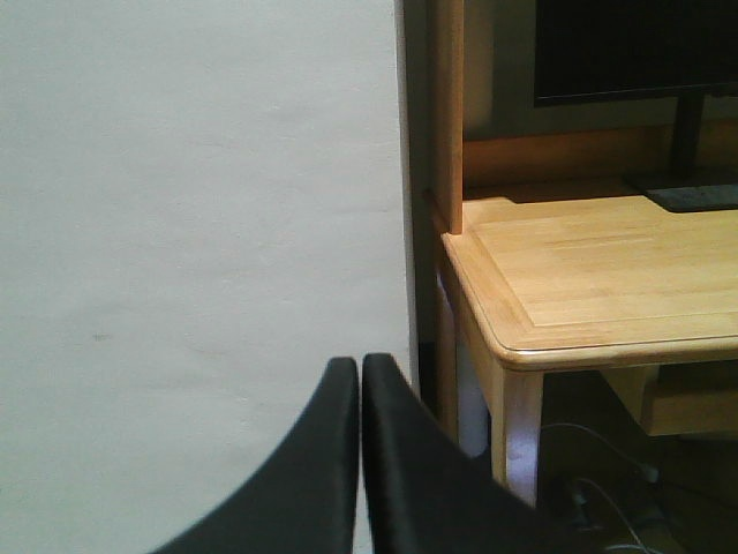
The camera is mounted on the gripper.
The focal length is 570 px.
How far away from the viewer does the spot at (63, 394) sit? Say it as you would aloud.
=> Eighty-eight centimetres
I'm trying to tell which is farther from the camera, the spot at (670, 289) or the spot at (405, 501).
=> The spot at (670, 289)
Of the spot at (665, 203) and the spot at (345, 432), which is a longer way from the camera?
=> The spot at (665, 203)
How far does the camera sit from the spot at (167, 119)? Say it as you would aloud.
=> Seventy-three centimetres
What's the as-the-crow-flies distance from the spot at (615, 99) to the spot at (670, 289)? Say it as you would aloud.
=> Thirty-three centimetres
